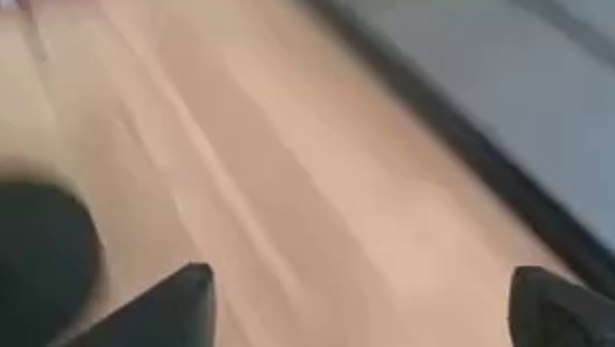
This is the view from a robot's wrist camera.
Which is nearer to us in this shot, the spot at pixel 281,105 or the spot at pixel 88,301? spot at pixel 88,301
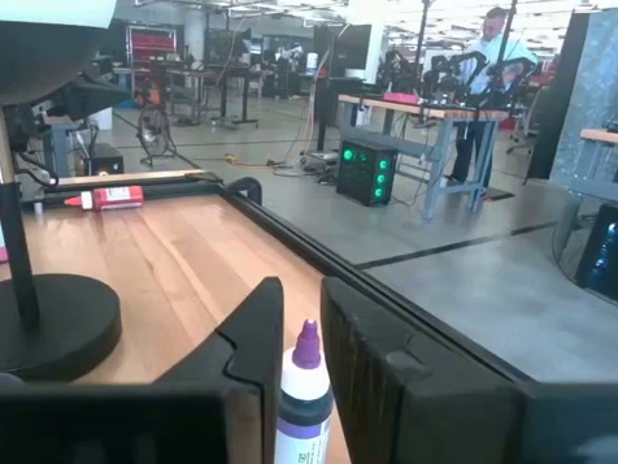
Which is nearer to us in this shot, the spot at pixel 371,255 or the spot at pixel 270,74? spot at pixel 371,255
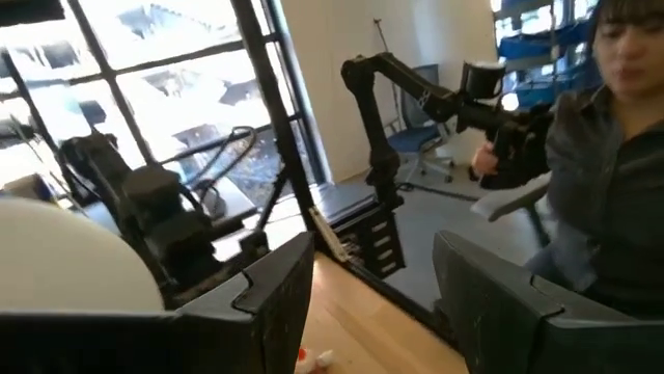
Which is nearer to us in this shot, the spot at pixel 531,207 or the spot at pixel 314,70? spot at pixel 531,207
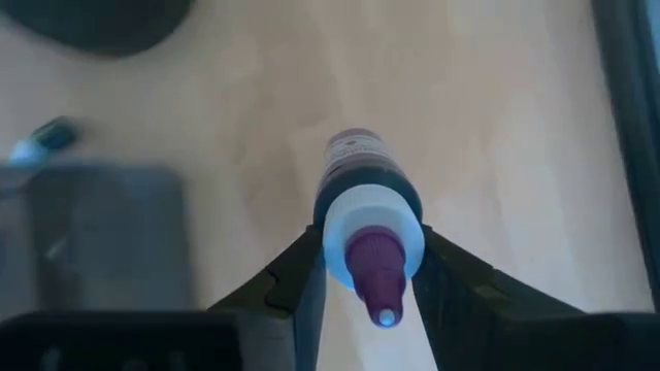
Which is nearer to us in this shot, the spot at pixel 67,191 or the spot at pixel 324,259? spot at pixel 324,259
